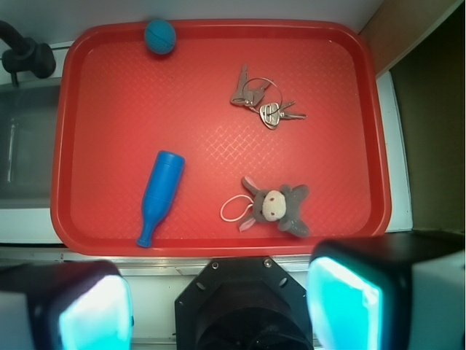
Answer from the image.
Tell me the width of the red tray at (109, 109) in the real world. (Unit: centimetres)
Approximately 41.3 cm

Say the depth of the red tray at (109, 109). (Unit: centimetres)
Approximately 30.8 cm

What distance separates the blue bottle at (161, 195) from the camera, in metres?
Approximately 0.268 m

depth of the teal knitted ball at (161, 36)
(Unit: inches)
Approximately 11.6 in

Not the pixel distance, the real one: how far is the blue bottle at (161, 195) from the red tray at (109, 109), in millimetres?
Approximately 140 mm

